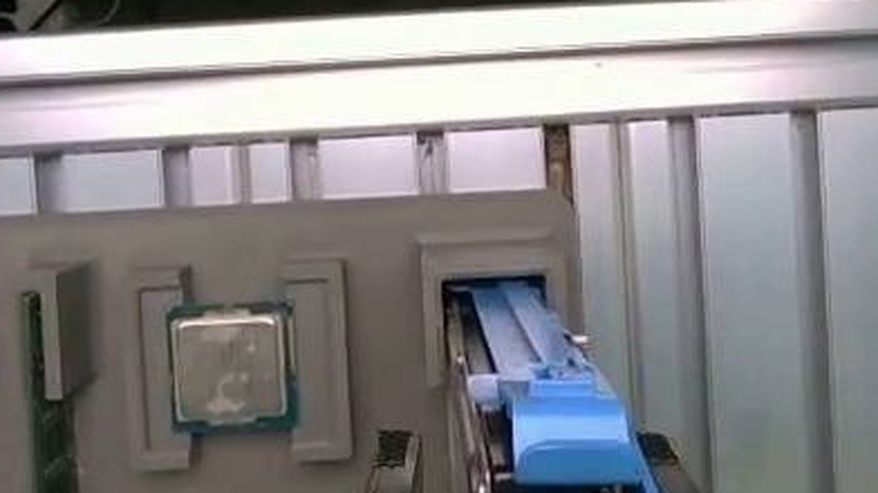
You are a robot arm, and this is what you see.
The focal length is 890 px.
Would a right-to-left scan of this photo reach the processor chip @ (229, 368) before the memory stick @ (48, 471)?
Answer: yes
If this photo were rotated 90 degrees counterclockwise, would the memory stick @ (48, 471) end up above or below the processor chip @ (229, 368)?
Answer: below
